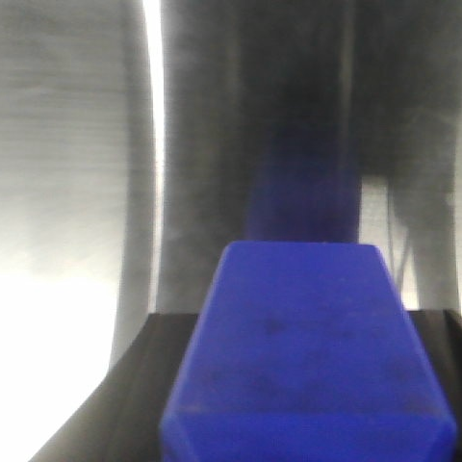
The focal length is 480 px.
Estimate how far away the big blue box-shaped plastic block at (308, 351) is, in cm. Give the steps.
True span ≈ 3.7 cm
Edges: (187, 351), (423, 351)
Span in the image = 423 − 187 = 236 px
Depth = focal length × true span ÷ span in the image = 480 × 3.7 ÷ 236 = 7.5 cm
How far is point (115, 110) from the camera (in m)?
0.14
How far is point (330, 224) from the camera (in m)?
0.15
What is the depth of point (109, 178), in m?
0.14
